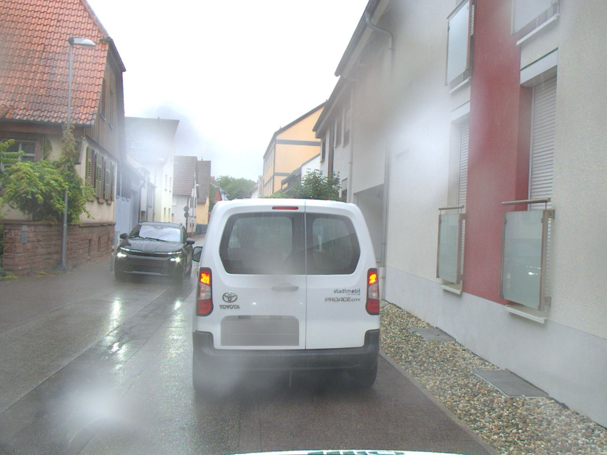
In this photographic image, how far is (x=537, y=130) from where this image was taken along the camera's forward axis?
677 centimetres

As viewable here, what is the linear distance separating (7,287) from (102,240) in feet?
33.6

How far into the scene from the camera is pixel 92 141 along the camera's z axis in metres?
20.9

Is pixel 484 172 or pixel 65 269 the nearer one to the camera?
pixel 484 172

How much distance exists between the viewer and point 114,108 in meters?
25.2

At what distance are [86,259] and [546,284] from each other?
56.1ft

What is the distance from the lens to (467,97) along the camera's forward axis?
344 inches

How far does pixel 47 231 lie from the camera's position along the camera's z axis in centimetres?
1687

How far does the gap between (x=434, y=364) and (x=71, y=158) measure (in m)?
13.4

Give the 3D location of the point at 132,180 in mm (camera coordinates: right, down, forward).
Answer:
(-10409, -2753, 37838)

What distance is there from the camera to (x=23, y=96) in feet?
63.3

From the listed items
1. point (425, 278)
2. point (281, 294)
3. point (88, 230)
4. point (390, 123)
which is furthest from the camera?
point (88, 230)

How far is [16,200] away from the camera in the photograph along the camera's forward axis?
1604 cm

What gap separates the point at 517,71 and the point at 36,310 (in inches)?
333

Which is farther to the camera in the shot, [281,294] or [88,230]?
[88,230]

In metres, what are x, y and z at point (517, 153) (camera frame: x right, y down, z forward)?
(2.45, -0.80, 6.93)

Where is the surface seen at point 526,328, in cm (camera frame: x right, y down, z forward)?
(240, 103, 653)

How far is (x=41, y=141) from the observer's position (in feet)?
61.8

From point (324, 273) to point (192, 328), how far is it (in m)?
1.25

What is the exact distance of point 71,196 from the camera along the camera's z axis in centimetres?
1781

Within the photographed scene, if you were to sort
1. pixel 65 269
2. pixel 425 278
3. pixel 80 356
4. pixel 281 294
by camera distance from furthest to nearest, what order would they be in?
pixel 65 269 → pixel 425 278 → pixel 80 356 → pixel 281 294

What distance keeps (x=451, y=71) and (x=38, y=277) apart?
11797 millimetres
